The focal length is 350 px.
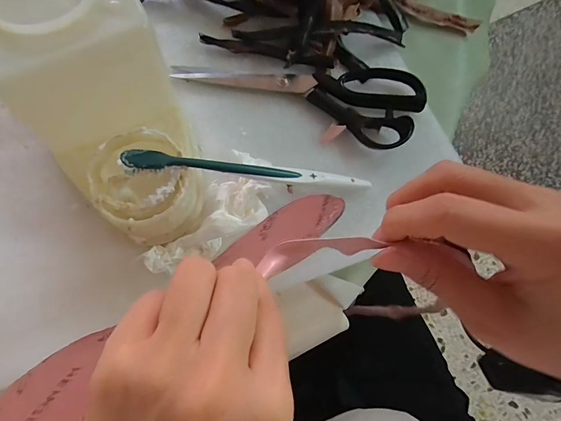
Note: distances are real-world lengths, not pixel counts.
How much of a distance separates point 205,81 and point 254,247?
0.178m

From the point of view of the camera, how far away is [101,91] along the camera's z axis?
21.8 centimetres

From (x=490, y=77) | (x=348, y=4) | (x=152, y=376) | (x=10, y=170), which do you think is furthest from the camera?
(x=490, y=77)

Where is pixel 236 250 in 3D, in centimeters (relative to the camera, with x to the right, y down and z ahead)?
(-2.8, 2.4, 21.4)

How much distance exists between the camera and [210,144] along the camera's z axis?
29.2 centimetres

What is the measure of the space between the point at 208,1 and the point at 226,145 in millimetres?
153

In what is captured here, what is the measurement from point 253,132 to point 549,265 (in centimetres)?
22.1

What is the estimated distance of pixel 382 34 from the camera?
32.9 centimetres

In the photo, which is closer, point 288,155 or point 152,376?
point 152,376

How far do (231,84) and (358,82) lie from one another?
115mm

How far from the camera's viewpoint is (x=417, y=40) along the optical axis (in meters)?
0.356

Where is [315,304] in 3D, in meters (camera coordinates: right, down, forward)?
(0.026, 0.073, 0.275)

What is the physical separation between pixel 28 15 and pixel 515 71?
1453 millimetres

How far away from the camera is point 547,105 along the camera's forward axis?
121.3 centimetres

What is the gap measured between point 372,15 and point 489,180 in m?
0.262

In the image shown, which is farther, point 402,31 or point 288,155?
point 402,31

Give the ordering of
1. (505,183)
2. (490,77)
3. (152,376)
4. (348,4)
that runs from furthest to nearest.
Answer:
1. (490,77)
2. (348,4)
3. (505,183)
4. (152,376)

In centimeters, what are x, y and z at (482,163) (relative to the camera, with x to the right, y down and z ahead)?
(61.4, -14.3, 113.0)

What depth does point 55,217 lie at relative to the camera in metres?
0.260

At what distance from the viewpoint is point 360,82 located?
1.069 ft

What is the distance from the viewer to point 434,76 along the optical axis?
35.6cm

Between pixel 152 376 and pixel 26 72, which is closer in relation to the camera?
pixel 152 376

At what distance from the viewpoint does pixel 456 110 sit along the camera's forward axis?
34.6 centimetres
